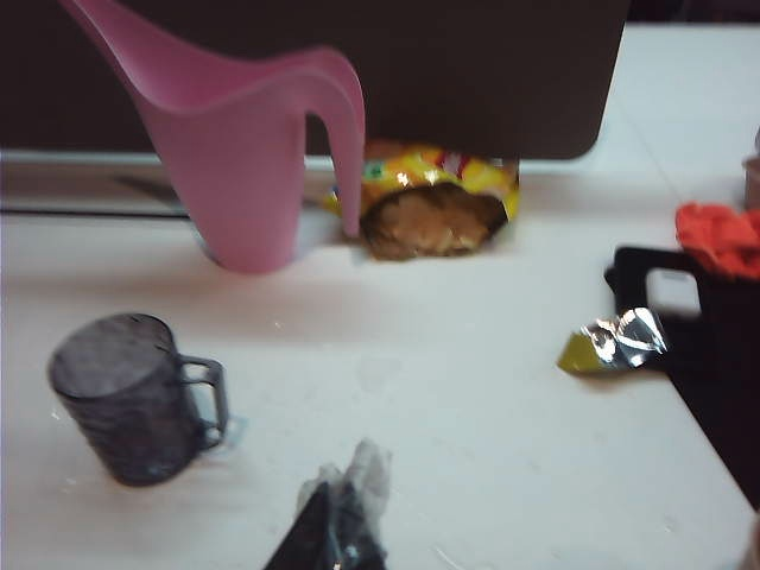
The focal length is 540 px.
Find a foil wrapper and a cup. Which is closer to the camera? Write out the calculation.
Foil wrapper: at (619, 343), depth ≈ 45.1 cm
Cup: at (116, 373), depth ≈ 34.8 cm
Compare the depths: 34.8 < 45.1
Closer to the camera: cup
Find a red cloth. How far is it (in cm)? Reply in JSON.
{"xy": [721, 236], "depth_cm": 54.8}
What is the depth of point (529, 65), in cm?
61.5
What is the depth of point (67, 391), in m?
0.335
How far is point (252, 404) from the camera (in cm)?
44.3
